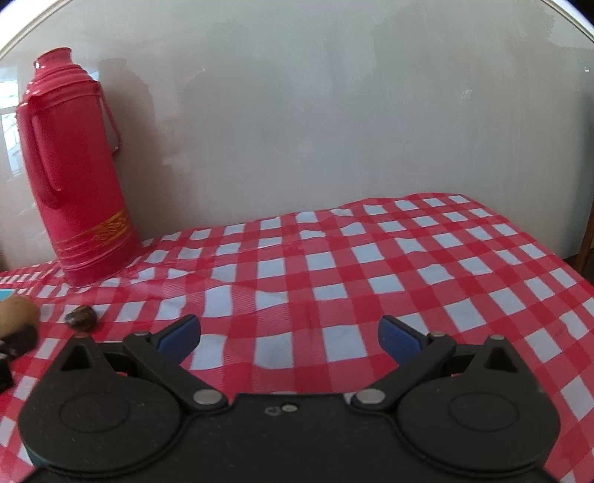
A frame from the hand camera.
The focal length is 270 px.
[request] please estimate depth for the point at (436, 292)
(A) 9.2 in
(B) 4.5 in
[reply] A
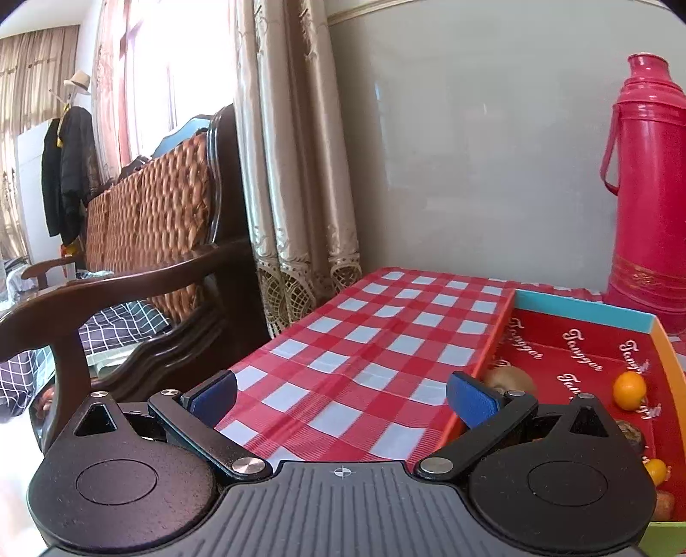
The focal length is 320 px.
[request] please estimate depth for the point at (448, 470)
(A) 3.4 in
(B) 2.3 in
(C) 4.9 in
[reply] B
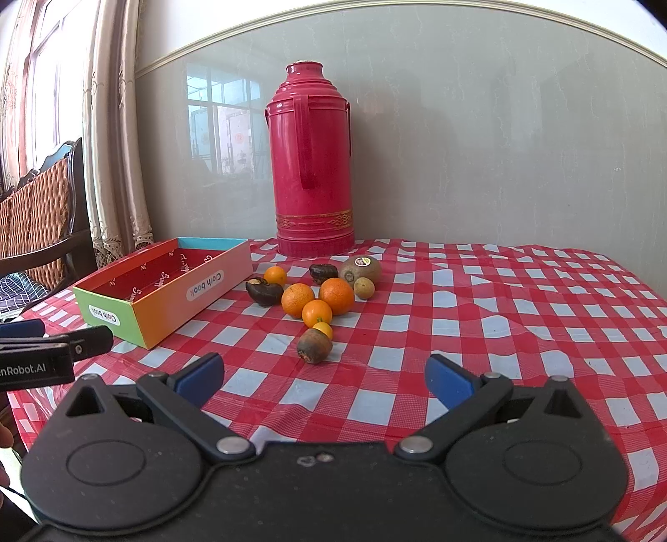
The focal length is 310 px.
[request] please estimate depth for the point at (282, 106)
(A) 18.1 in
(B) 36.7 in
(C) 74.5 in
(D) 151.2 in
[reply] A
